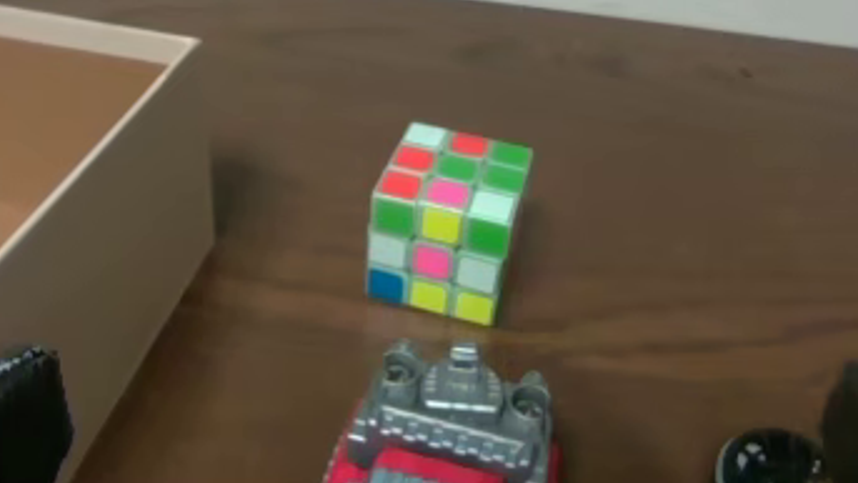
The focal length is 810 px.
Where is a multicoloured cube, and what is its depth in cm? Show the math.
Pixel: (451, 188)
Opposite edges: (422, 310), (463, 134)
Apparent size = √((463 - 422)² + (310 - 134)²) = 181 px
Real size ≈ 7.5 cm
Depth = focal length × real size / apparent size = 810 × 7.5 / 181 = 33.6 cm
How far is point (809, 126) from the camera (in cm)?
50.5
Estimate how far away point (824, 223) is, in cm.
41.9
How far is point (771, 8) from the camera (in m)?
0.60
